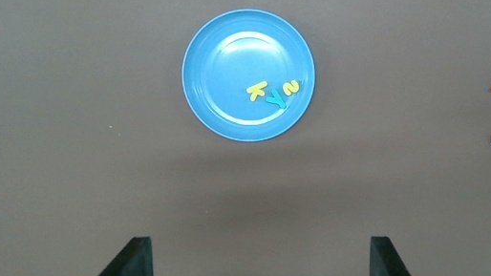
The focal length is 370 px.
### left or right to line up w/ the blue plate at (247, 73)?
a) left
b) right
a)

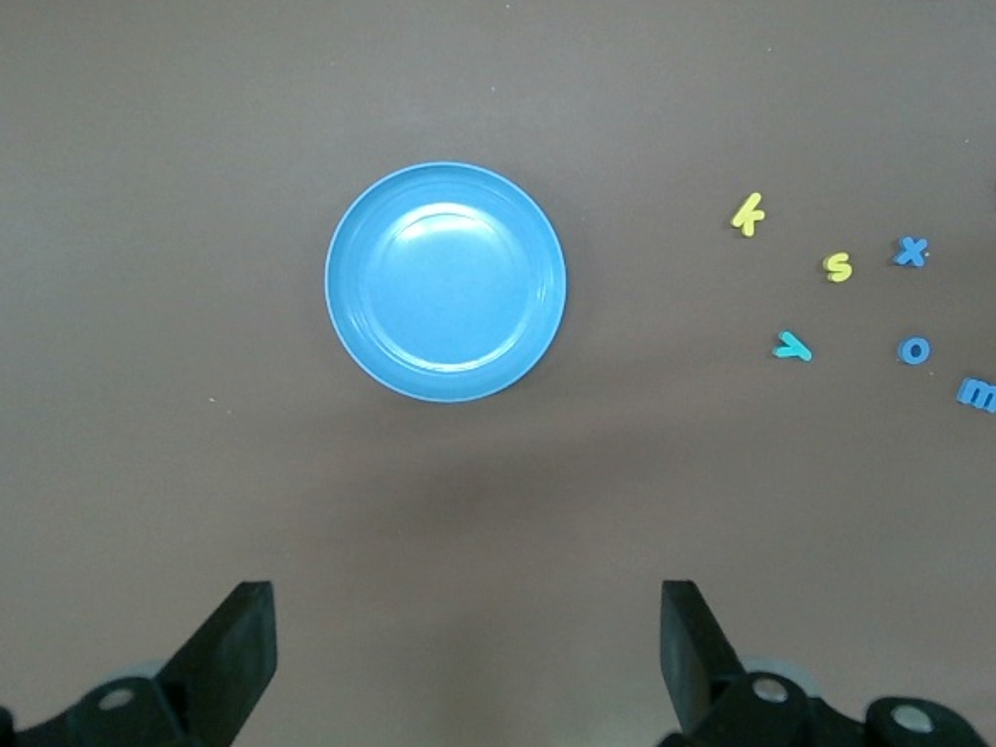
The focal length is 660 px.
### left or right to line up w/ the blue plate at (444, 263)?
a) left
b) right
a)

